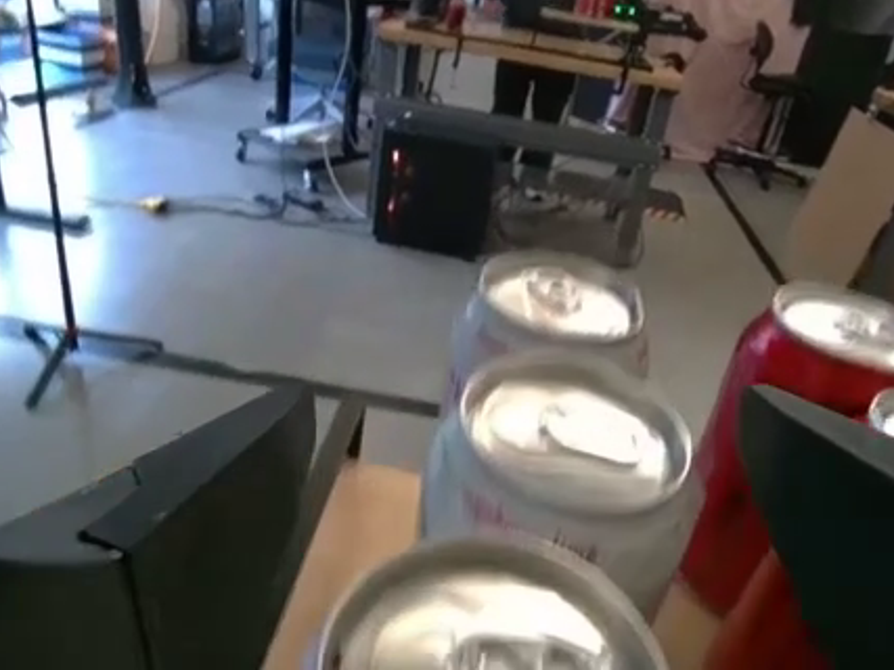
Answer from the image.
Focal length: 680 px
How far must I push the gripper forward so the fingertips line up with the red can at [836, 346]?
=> About 3.9 inches, forward only.
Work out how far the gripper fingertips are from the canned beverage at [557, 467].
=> It measures 1.8 inches.
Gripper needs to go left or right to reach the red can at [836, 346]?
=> Right, that's it.
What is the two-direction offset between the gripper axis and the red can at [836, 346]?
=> The gripper should go 4.2 inches right and 1.3 inches down.
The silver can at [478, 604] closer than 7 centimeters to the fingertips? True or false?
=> true
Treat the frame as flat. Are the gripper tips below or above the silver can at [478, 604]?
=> In the frame, the gripper tips are above the silver can at [478, 604].
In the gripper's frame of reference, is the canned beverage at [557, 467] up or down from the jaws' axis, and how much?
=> Move 1.2 inches down.
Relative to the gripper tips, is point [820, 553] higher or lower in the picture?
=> Point [820, 553] is lower in the picture.
